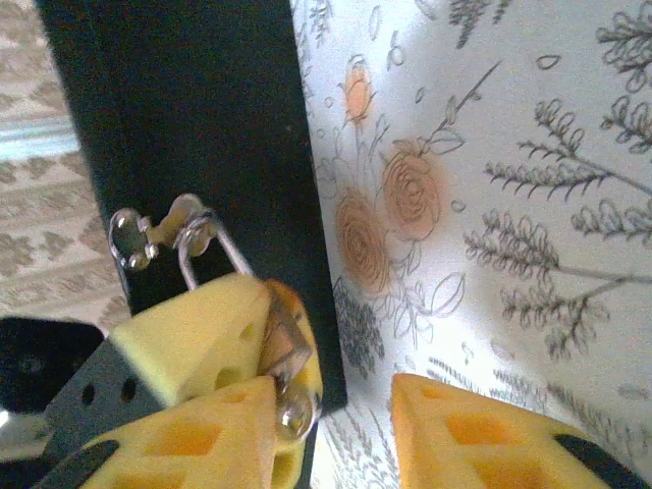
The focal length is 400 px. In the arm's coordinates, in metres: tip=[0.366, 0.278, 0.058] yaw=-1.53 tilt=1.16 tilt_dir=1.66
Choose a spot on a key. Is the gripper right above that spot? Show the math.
Key: at (287, 357)
Spot straight below the gripper: (470, 344)
Gap right in the image: about -0.021 m
Gap up in the image: about -0.004 m
Image right, in the arm's axes = (cos(yaw), sin(yaw)) = (cos(-1.53), sin(-1.53)) = (0.041, -0.999)
Image up, in the arm's axes = (-sin(yaw), cos(yaw)) = (0.999, 0.041)
Move = gap right * image right + gap up * image up = -0.021 * (0.041, -0.999) + (-0.004) * (0.999, 0.041) = (-0.005, 0.021) m
Target = tip + move = (0.366, 0.278) + (-0.005, 0.021) = (0.361, 0.299) m
Length of the move = sqrt((-0.005)^2 + 0.021^2) = 0.022 m
Lined up (within 0.02 m)? 0.022 >= 0.02, so no
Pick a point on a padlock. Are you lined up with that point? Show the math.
Padlock: at (288, 304)
Spot straight below the gripper: (470, 344)
Gap right in the image: about -0.032 m
Gap up in the image: about 0.004 m
Image right, in the arm's axes = (cos(yaw), sin(yaw)) = (cos(-1.53), sin(-1.53)) = (0.041, -0.999)
Image up, in the arm's axes = (-sin(yaw), cos(yaw)) = (0.999, 0.041)
Move = gap right * image right + gap up * image up = -0.032 * (0.041, -0.999) + 0.004 * (0.999, 0.041) = (0.003, 0.032) m
Target = tip + move = (0.366, 0.278) + (0.003, 0.032) = (0.369, 0.310) m
Length of the move = sqrt(0.003^2 + 0.032^2) = 0.032 m
Lined up (within 0.02 m)? 0.032 >= 0.02, so no
